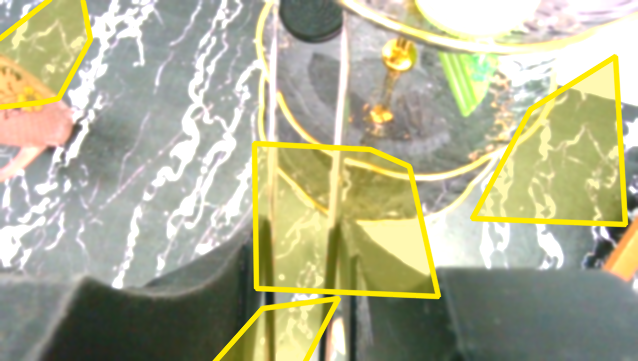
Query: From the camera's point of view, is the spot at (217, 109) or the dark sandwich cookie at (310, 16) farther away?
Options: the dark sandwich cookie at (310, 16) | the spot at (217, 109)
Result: the spot at (217, 109)
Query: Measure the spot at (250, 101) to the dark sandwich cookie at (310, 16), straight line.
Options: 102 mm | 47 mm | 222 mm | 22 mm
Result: 222 mm
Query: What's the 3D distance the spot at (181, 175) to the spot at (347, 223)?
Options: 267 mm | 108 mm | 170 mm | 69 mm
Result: 267 mm
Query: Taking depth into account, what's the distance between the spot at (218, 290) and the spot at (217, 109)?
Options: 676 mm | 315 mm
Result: 315 mm
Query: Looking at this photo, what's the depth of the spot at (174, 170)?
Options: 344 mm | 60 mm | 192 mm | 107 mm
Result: 344 mm
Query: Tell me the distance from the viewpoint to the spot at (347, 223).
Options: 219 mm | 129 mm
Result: 129 mm
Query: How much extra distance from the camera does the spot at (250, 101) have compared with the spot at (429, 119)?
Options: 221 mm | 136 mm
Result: 136 mm
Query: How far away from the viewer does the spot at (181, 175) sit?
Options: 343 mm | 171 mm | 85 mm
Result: 343 mm
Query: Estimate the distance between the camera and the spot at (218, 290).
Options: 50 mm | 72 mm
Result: 72 mm
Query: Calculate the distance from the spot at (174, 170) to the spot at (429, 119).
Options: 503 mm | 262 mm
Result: 262 mm
